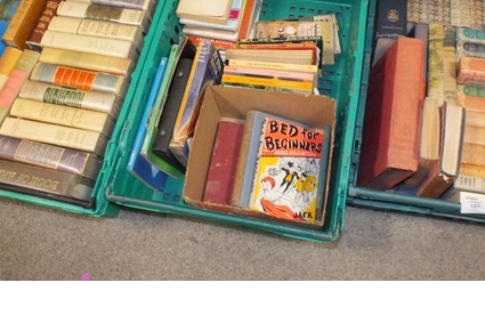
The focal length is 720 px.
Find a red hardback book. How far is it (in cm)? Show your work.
Location: (393, 115)
Edge pixels: (381, 190), (406, 38)
Span in the image = √((406 − 381)² + (190 − 38)²) = 154 px
True span ≈ 27.4 cm
Distance from the camera = focal length × true span ÷ span in the image = 720 × 27.4 ÷ 154 = 128.1 cm
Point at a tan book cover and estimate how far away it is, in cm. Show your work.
Location: (55, 135)
Edge pixels: (1, 124), (106, 144)
Span in the image = √((106 − 1)² + (144 − 124)²) = 107 px
True span ≈ 19.8 cm
Distance from the camera = focal length × true span ÷ span in the image = 720 × 19.8 ÷ 107 = 133.2 cm
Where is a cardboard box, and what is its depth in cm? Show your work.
Location: (239, 111)
Edge pixels: (186, 169), (330, 97)
Span in the image = √((330 − 186)² + (169 − 97)²) = 161 px
True span ≈ 30.3 cm
Distance from the camera = focal length × true span ÷ span in the image = 720 × 30.3 ÷ 161 = 135.5 cm
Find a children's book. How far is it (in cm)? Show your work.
Location: (289, 170)
Edge pixels: (285, 218), (291, 123)
Span in the image = √((291 − 285)² + (218 − 123)²) = 95 px
True span ≈ 17.5 cm
Distance from the camera = focal length × true span ÷ span in the image = 720 × 17.5 ÷ 95 = 132.6 cm
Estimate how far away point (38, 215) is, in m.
1.599
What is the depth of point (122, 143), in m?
1.334
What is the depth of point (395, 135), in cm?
125.6
